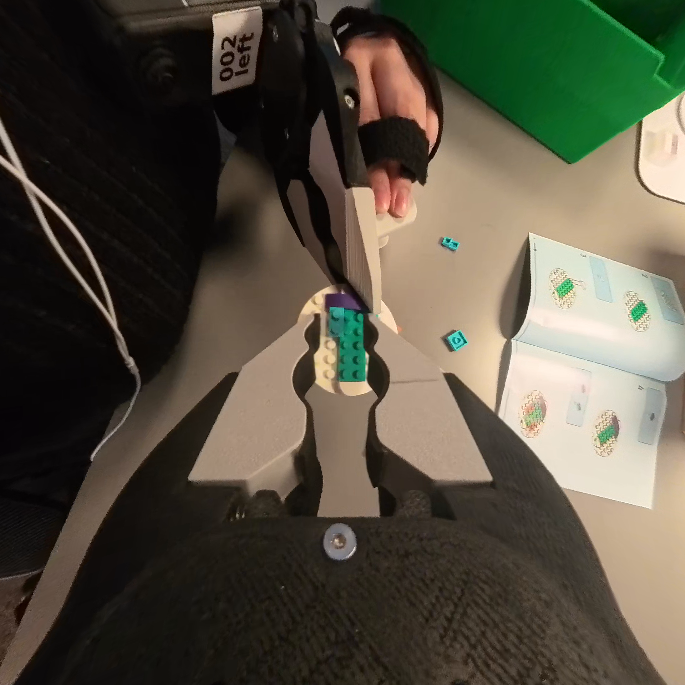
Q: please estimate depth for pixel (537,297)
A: 11 in.
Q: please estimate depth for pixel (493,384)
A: 11 in.
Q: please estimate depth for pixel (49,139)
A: 5 in.
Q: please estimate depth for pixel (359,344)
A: 6 in.
